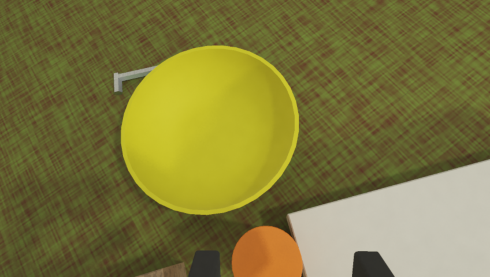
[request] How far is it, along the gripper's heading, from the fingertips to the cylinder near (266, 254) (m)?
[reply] Roughly 0.05m.
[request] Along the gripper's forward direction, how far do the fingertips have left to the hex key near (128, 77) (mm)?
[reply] Something like 203mm.
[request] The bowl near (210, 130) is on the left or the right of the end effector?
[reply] My answer: left.
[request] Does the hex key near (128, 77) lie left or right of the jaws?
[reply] It's left for the hex key near (128, 77).
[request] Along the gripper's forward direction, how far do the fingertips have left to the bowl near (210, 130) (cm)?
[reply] Something like 17cm.
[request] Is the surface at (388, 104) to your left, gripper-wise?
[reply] no
